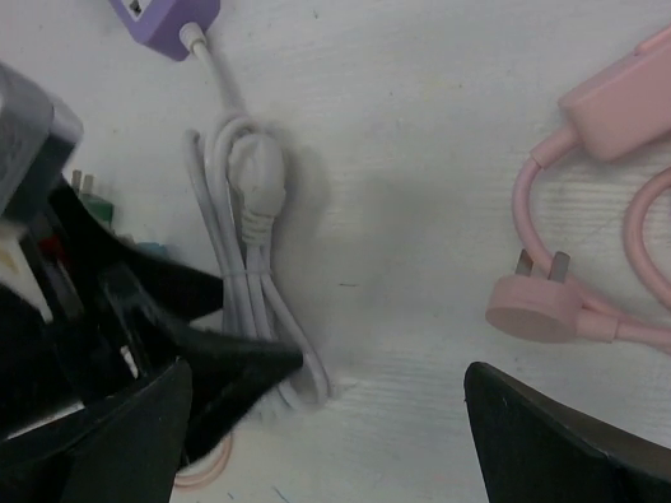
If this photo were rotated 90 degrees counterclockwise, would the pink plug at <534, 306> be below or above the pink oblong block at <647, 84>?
below

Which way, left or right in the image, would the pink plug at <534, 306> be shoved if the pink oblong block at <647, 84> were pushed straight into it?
left

